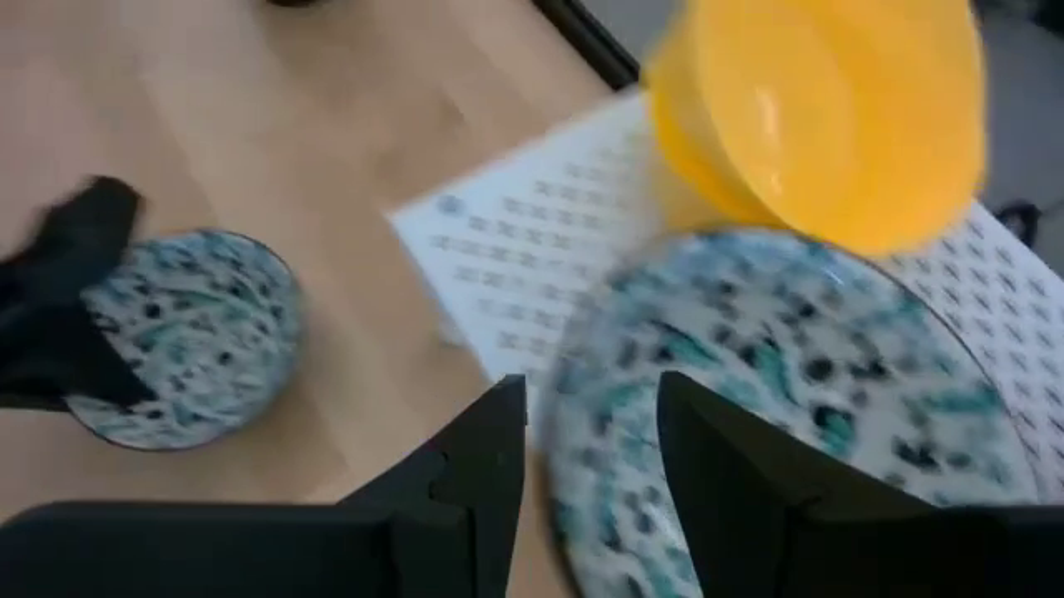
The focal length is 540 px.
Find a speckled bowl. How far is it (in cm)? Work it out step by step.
Pixel: (197, 304)
Edge pixels: (171, 449), (206, 229)
Span in the image = sqrt((206 - 171)^2 + (449 - 229)^2) = 223 px
Actual span: about 11.7 cm
Depth = focal length * actual span / span in the image = 540 * 11.7 / 223 = 28.3 cm
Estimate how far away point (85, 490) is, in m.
0.299
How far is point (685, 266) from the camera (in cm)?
14.5
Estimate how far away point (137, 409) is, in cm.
28.1
